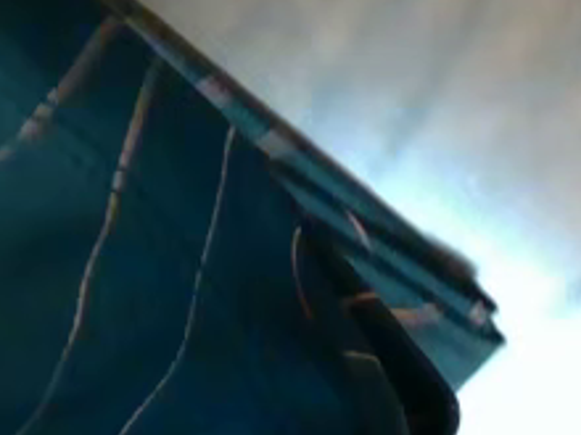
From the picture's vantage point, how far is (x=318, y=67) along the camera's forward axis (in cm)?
16.4

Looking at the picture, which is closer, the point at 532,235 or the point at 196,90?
the point at 196,90

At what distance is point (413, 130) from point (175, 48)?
49mm

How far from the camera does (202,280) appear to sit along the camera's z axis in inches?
6.84

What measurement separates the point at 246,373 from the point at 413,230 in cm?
4.6

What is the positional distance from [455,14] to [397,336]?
0.070m

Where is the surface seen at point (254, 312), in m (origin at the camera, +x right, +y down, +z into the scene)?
(-0.007, 0.019, 0.176)

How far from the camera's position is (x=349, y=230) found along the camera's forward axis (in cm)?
17.8

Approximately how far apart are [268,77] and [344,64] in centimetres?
1.5

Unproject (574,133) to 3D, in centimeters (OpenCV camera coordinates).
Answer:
(6.1, -1.8, 17.8)

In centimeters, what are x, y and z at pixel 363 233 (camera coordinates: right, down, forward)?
(1.6, 0.3, 17.9)

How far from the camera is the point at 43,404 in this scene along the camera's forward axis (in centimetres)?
17.9

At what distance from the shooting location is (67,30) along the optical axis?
0.509 ft

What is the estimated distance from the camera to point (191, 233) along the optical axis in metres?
0.171

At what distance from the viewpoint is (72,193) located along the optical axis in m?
0.166

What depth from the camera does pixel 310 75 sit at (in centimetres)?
16.5

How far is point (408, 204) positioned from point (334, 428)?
0.051 metres

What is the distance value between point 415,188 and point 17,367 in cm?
8.8

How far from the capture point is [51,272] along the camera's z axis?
0.171m
